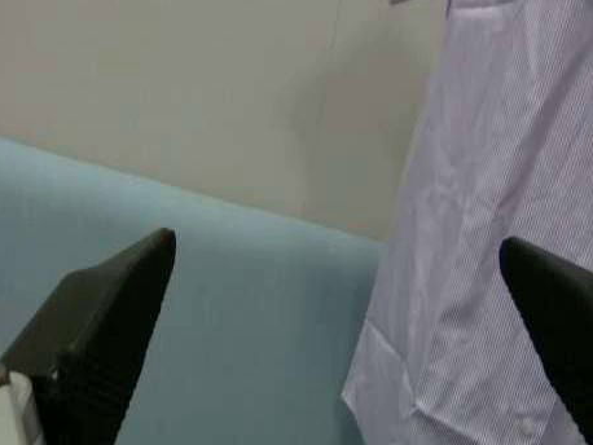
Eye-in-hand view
What distance separates the surface at <206, 75> from the camera? Measure in centimeters. No need to be exact. -> Along the camera's viewing axis, the surface at <206, 75> is 63 cm out.
Give the depth of the surface at <198, 295> relative to the camera. Measure in centimeters. No need to be exact. -> Measured from the camera, the surface at <198, 295> is 61 cm away.
Find the depth of the surface at <285, 49>. Measure in centimeters. No need to be exact. -> The distance between the camera and the surface at <285, 49> comes out to 65 cm.
How far off is the surface at <281, 192> from whoever took this picture? Measure in centimeters. No need to be exact. -> The z-distance from the camera to the surface at <281, 192> is 68 cm.
Has the surface at <311, 146> got more than 93 cm of space between it and the camera? -> no
Let me know the depth of the surface at <304, 208>. Measure in centimeters. No need to be exact. -> Measured from the camera, the surface at <304, 208> is 69 cm away.
